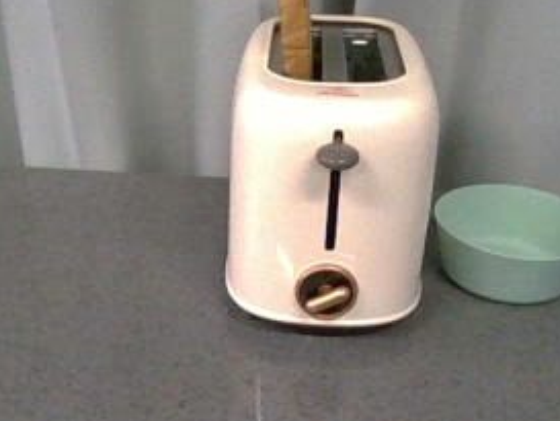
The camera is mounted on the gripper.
Q: What depth would a depth sensor at the camera report for the cream toaster at <329, 175>? Roughly is fine.
A: 0.49 metres
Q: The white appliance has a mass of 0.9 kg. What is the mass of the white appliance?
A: The white appliance has a mass of 0.9 kg.
Q: Is point <318, 323> farther from the camera than point <122, 89>, or is it the other way around?
A: point <122, 89>
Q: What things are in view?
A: There is a cream toaster with a flat brown piece sticking out of a slot, a light green bowl, a grey speckled surface and a pale curtain.
Q: Depth to point <505, 23>, please. Roughly is fine.
A: 0.70 metres
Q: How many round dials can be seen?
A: There is one round dial.
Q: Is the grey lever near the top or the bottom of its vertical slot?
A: Near the top
